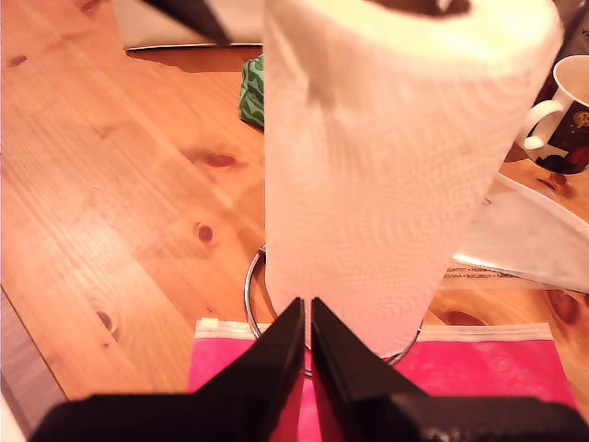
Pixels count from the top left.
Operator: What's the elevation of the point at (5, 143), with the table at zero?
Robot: Approx. 0.0 centimeters.
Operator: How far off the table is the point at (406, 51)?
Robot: Approx. 22.0 centimeters.
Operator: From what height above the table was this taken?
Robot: Approx. 29.0 centimeters.
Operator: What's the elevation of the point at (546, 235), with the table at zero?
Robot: Approx. 0.0 centimeters.
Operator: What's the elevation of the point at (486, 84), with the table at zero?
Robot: Approx. 21.2 centimeters.
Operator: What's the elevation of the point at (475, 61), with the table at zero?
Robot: Approx. 21.9 centimeters.
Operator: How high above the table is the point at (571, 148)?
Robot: Approx. 3.2 centimeters.
